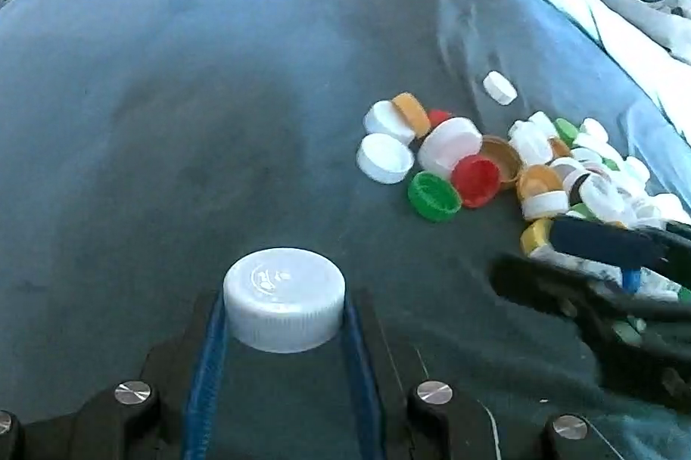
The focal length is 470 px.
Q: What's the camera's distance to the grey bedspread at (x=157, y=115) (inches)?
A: 9.2 in
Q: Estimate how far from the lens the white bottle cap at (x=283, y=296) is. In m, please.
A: 0.113 m
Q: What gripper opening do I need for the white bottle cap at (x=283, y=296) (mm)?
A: 30 mm
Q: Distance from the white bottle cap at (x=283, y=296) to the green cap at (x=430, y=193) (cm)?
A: 15.1 cm
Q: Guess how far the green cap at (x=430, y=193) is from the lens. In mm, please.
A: 238 mm
